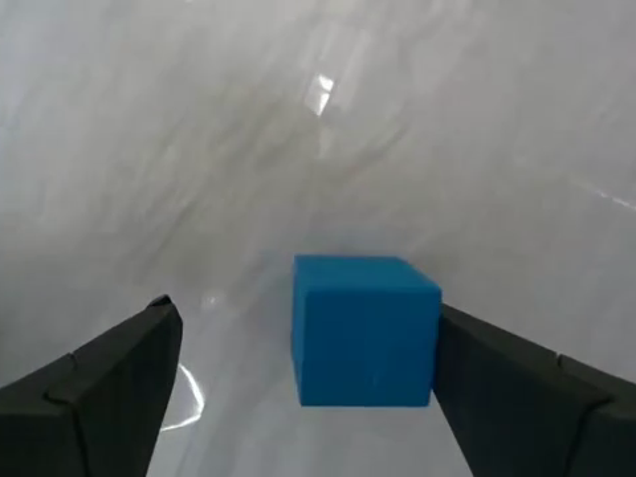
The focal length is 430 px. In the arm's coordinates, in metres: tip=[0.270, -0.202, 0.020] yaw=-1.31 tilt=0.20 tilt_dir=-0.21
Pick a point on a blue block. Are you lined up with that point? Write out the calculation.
Blue block: pixel (366, 298)
Where the gripper would land: (301, 317)
Gap right in the picture ≈ 0.011 m
Gap up in the picture ≈ 0.010 m
Picture right, in the arm's axes = (cos(yaw), sin(yaw)) = (cos(-1.31), sin(-1.31)) = (0.258, -0.966)
Picture up, in the arm's axes = (-sin(yaw), cos(yaw)) = (0.966, 0.258)
Move = gap right × picture right + gap up × picture up = 0.011 × (0.258, -0.966) + 0.010 × (0.966, 0.258) = (0.012, -0.008) m
Target = tip + move = (0.270, -0.202) + (0.012, -0.008) = (0.282, -0.210) m
Length of the move = √(0.012² + (-0.008)²) = 0.014 m
Lined up (within 0.02 m)? 0.014 < 0.02, so yes
